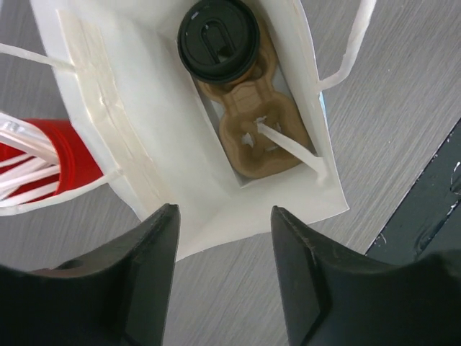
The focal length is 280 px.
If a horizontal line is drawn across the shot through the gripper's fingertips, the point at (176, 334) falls below it.
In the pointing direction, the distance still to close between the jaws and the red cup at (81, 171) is 14.5 centimeters.
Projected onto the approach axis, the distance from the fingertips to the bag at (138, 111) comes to 11.3 centimeters.
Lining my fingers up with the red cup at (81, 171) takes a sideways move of 18.1 centimeters to the left.
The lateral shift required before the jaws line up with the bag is 7.4 centimeters to the left.
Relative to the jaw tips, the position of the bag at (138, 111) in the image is higher.
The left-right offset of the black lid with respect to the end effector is 0.8 centimeters to the left.
